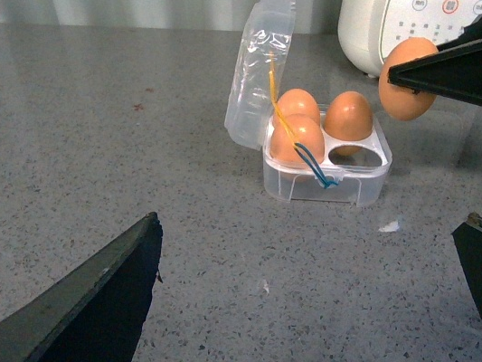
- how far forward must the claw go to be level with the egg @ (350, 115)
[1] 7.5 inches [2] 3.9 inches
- 1
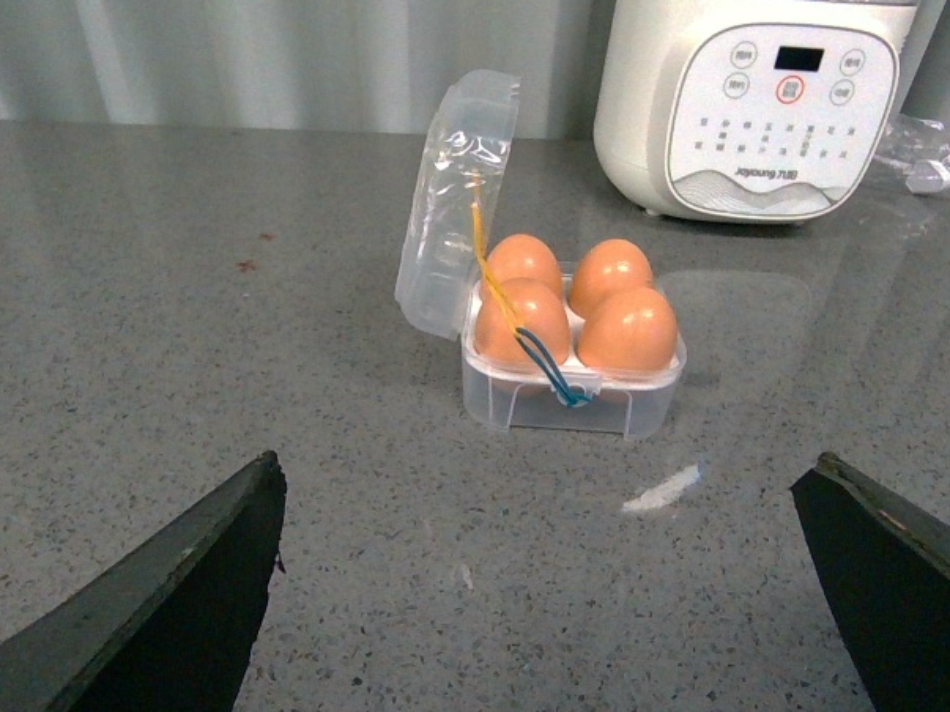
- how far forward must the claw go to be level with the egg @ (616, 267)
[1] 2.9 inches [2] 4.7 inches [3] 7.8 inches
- 3
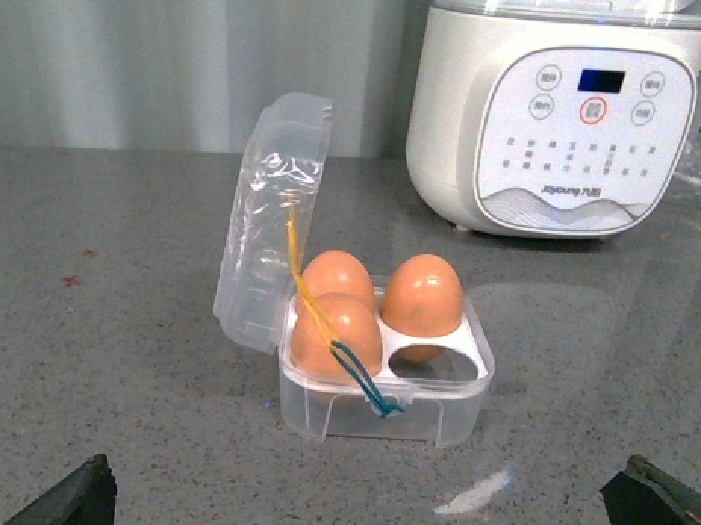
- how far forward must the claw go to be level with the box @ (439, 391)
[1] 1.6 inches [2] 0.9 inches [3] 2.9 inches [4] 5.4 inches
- 4
